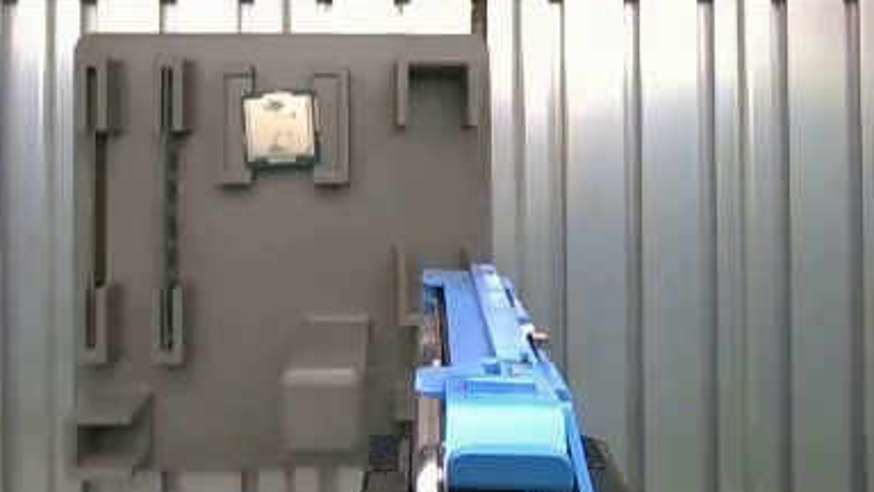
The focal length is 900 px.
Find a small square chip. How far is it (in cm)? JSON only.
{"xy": [278, 133], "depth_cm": 44.1}
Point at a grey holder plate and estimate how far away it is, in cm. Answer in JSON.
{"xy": [285, 269], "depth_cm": 45.2}
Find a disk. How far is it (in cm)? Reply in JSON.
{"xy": [499, 427], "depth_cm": 13.0}
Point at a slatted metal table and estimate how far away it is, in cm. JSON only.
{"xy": [852, 247], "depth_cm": 47.7}
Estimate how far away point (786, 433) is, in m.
0.473
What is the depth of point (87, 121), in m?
0.428
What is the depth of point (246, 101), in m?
0.441
